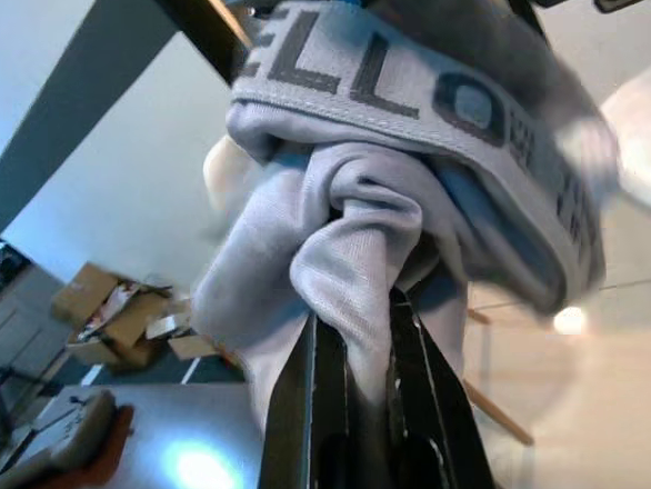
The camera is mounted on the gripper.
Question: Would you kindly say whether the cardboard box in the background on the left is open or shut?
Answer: Open

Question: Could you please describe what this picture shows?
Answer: A black gripper holds a bunched-up light grey fabric item with a lettered band above a room with a pale floor, a shiny table and some cardboard boxes.

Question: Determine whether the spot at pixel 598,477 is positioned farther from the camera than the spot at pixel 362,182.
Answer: yes

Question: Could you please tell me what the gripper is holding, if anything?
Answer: A light grey fabric item

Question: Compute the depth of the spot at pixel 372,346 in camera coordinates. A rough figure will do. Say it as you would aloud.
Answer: eight centimetres

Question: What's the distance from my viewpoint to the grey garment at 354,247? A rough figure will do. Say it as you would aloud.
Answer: eight centimetres

